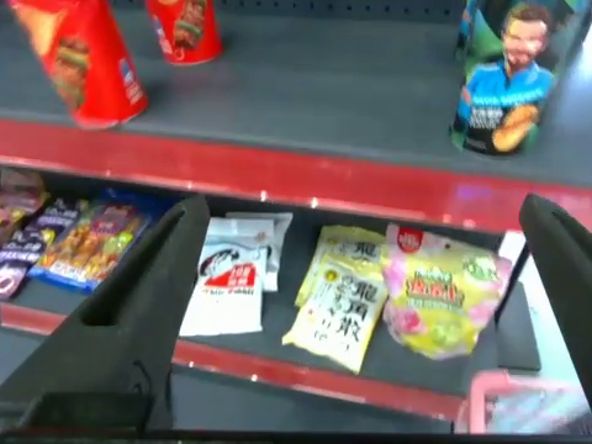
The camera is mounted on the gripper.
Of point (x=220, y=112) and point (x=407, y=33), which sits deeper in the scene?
point (x=407, y=33)
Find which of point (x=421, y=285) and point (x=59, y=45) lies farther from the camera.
point (x=421, y=285)
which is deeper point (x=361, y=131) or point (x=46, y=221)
point (x=46, y=221)
